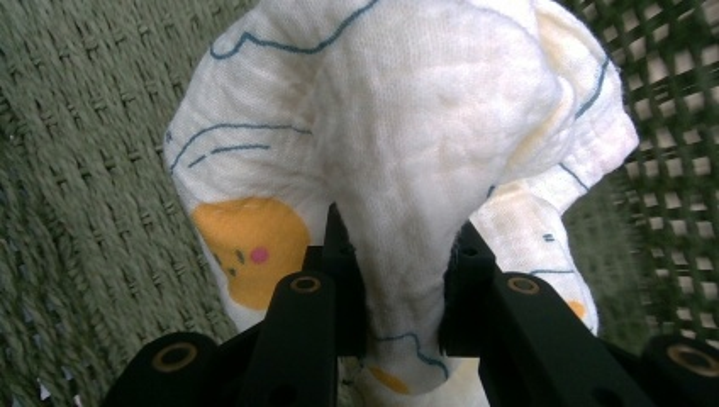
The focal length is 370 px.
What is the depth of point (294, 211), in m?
0.097
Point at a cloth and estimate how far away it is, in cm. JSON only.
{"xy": [426, 112], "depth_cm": 7.1}
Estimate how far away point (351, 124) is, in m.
0.074
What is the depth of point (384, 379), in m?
0.084
